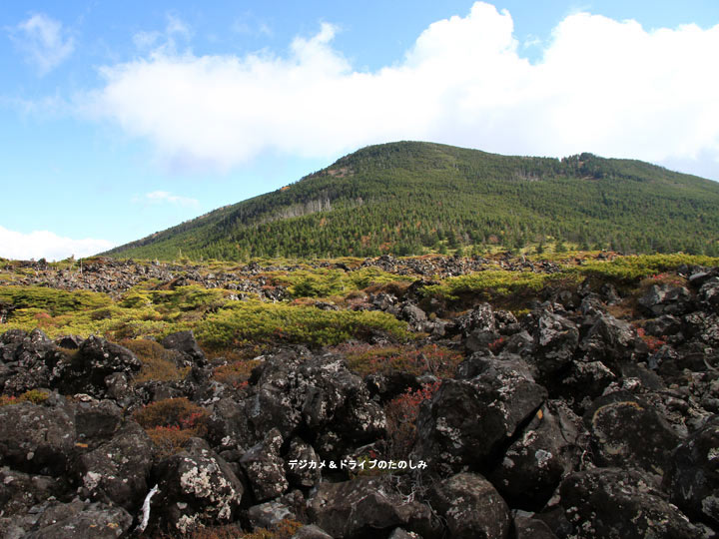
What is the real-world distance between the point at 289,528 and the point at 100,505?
259 centimetres

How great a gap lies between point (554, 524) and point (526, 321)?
7458mm

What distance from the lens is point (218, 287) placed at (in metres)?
31.0

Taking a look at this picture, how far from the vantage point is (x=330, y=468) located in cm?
659

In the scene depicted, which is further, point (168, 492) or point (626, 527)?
point (168, 492)

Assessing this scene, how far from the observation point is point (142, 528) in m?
5.05

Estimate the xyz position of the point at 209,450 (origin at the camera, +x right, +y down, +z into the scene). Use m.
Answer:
(-2.35, 2.84, 5.90)

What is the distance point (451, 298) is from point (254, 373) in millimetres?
12606

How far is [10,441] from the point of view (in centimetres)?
600

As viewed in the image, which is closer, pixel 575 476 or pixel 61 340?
pixel 575 476

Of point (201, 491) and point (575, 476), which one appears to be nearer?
point (575, 476)

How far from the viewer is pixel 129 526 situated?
5039 millimetres

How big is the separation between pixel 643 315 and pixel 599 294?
3309 millimetres

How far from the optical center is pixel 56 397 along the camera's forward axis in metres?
8.44

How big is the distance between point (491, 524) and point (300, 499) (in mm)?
2895

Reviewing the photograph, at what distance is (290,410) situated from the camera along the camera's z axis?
22.8 ft

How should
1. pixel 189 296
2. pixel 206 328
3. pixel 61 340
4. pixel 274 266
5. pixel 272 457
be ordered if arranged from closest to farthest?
pixel 272 457, pixel 61 340, pixel 206 328, pixel 189 296, pixel 274 266

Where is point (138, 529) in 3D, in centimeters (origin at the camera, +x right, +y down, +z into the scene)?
(-298, 350, 507)

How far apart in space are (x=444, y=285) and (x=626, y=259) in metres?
9.21

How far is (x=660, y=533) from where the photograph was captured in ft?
11.6

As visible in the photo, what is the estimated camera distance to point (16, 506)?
211 inches

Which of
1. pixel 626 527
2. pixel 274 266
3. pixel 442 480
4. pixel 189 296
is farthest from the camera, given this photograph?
pixel 274 266

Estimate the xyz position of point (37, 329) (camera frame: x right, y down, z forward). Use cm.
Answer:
(-1015, 190, 1187)
